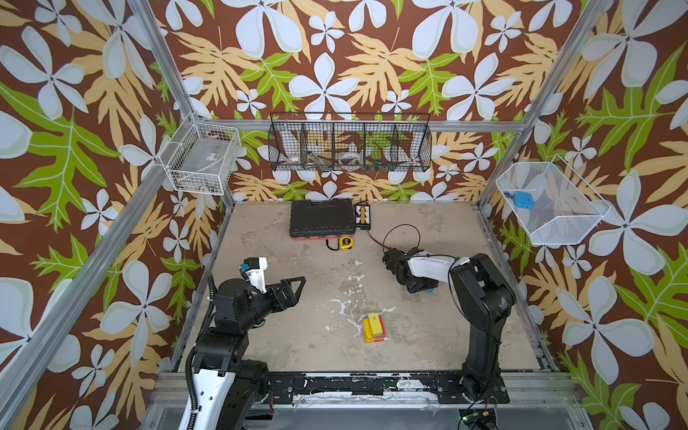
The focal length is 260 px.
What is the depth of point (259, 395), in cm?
66.4
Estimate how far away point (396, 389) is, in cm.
76.6
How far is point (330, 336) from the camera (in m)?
0.86
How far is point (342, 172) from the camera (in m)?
1.14
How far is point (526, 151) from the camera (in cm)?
98.1
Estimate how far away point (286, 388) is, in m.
0.75
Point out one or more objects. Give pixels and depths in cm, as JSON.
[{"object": "white mesh basket", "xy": [542, 198], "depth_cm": 88.3}, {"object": "black wire basket", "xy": [388, 142], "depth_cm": 98.2}, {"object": "yellow tape measure", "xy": [346, 242], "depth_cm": 105.7}, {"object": "black battery holder box", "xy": [362, 212], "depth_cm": 116.8}, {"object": "black tool case", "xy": [323, 218], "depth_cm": 113.3}, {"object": "blue object in basket", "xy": [521, 200], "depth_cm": 87.0}]
